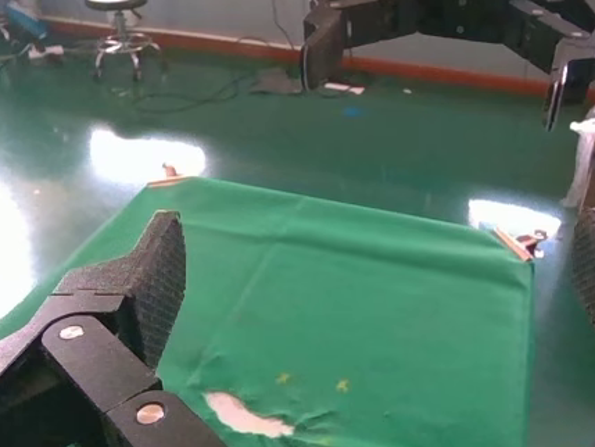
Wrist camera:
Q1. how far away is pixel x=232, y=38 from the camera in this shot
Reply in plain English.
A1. That's 3095 millimetres.

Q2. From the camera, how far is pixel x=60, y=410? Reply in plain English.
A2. Its depth is about 107 millimetres.

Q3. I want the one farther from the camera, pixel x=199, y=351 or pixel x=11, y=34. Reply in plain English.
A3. I think pixel x=11, y=34.

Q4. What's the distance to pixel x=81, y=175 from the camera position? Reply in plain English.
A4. Somewhere near 2195 millimetres.

